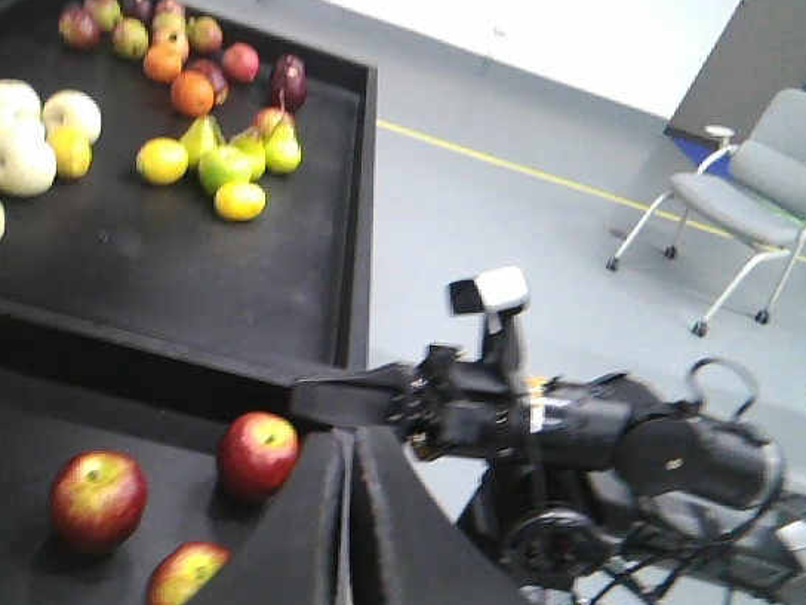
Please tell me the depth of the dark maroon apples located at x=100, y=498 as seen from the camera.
Approx. 0.566 metres.
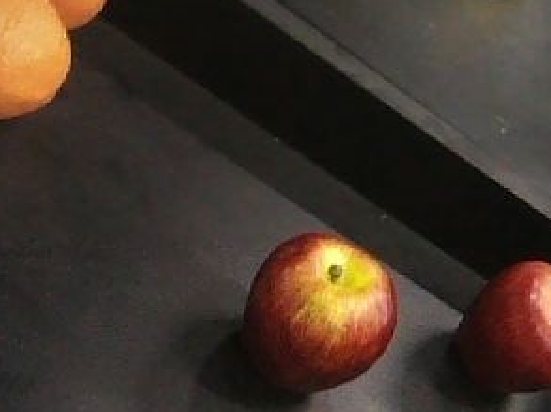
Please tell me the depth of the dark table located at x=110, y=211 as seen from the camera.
Approx. 0.513 metres.
